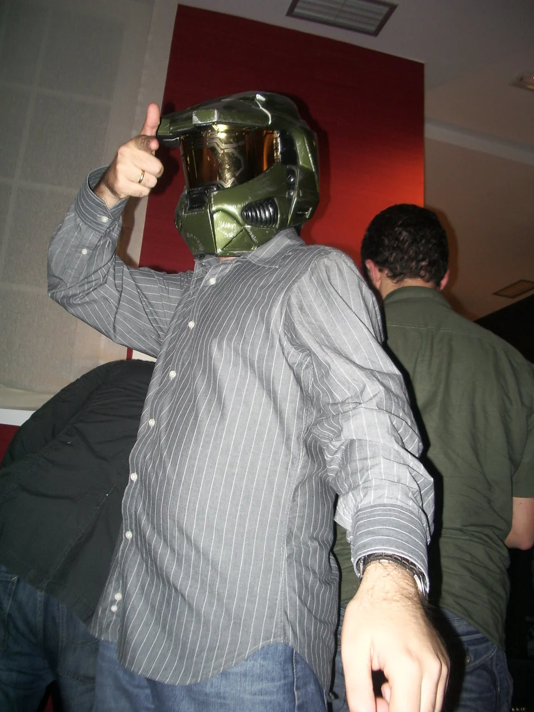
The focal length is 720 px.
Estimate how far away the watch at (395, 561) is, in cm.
68.0
